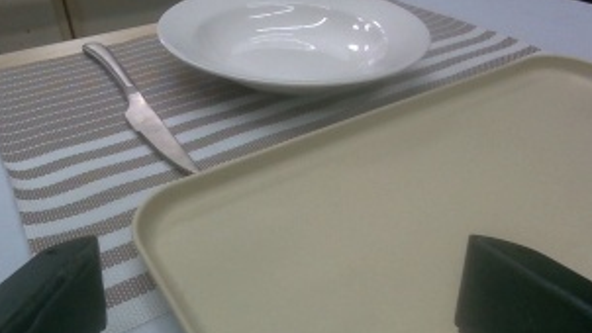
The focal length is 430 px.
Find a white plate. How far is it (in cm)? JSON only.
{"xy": [293, 44], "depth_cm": 37.2}
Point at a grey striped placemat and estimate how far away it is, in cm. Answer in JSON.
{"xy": [85, 169], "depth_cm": 25.6}
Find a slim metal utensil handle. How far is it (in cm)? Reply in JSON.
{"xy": [97, 49], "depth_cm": 37.4}
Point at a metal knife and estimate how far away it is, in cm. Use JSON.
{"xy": [146, 122], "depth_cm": 29.0}
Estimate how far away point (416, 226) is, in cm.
22.0
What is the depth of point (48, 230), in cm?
21.8
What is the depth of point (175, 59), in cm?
37.0
